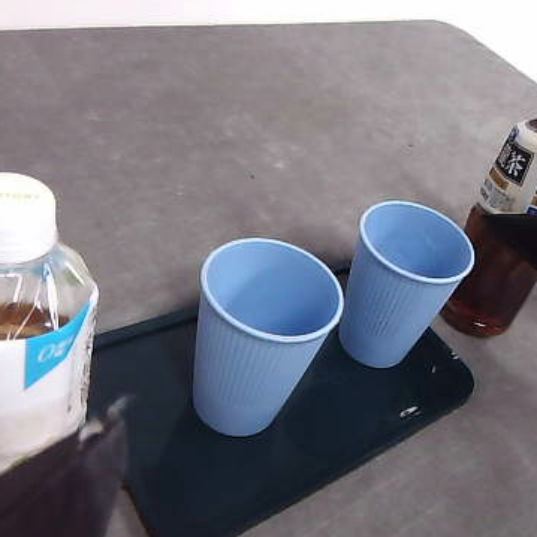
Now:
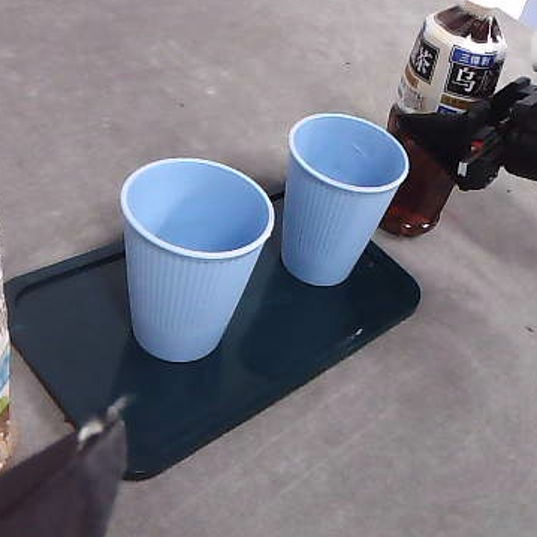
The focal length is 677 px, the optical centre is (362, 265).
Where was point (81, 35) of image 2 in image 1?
[163, 104]
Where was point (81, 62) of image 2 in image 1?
[162, 129]
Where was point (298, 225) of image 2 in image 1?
[360, 307]
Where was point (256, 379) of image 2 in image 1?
[308, 460]
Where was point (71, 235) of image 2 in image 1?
[140, 299]
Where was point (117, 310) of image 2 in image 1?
[178, 377]
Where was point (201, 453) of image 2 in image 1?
[249, 534]
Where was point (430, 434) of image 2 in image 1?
[478, 534]
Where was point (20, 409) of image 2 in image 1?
hidden
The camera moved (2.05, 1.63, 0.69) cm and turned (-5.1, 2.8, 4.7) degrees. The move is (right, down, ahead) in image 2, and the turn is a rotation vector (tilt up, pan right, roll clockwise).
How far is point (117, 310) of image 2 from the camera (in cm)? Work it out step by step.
In image 1: (178, 377)
Lens distortion: small
With the camera's turn undone = (178, 377) rotated by (5.1, -2.8, -4.7) degrees = (152, 333)
Shift in x = 152 - 117 = 35 px
Pixels from centre = 152 - 362 = -210 px
Depth = (focal length * move right - pixels from centre * move ahead) / shift = (677 * 2.05 - (-210) * 0.69) / 35 = (1387.85 - (-144.9)) / 35 = 1532.75 / 35 = 43.8 cm
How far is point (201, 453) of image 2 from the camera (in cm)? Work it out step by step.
In image 1: (249, 534)
Lens distortion: small
With the camera's turn undone = (249, 534) rotated by (5.1, -2.8, -4.7) degrees = (238, 478)
Shift in x = 238 - 201 = 37 px
Pixels from centre = 238 - 362 = -124 px
Depth = (focal length * move right - pixels from centre * move ahead) / shift = (677 * 2.05 - (-124) * 0.69) / 37 = (1387.85 - (-85.56)) / 37 = 1473.41 / 37 = 39.8 cm
